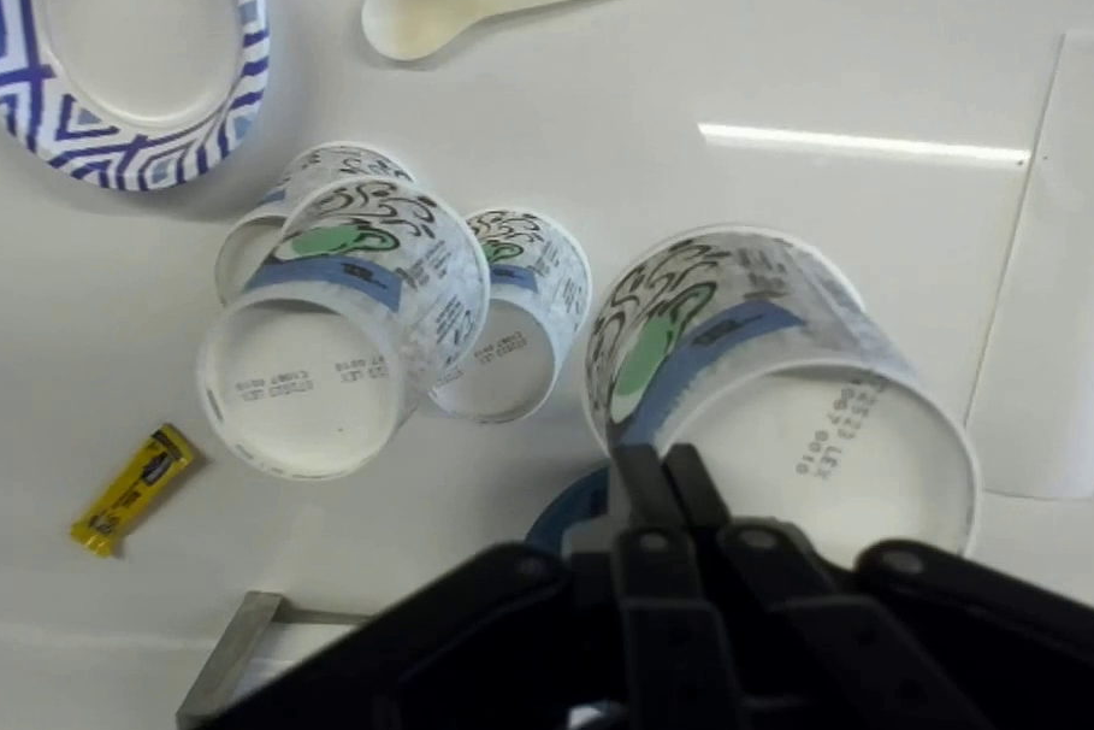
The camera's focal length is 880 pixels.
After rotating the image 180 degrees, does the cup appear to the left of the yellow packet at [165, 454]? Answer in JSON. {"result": "yes"}
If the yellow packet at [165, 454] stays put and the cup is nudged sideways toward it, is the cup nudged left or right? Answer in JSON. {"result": "left"}
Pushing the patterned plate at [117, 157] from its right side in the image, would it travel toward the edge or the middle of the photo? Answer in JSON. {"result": "the edge"}
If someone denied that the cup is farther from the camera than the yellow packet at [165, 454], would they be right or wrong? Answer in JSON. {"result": "right"}
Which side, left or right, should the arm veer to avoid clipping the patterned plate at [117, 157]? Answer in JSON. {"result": "right"}
